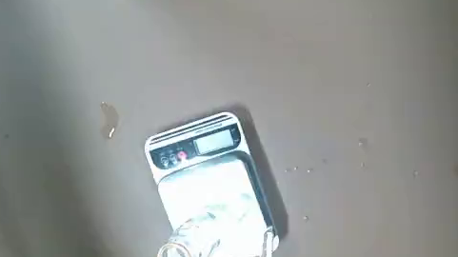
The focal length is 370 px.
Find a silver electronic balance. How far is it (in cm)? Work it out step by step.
Pixel: (201, 162)
Edges: (163, 204), (258, 179)
Size in the image = √((258 − 163)² + (204 − 179)²) = 98 px
Physical size ≈ 14.1 cm
Depth = focal length × physical size ÷ size in the image = 370 × 14.1 ÷ 98 = 53.2 cm
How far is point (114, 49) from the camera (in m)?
0.518
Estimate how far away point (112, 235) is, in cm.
58.4
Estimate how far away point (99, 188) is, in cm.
57.0
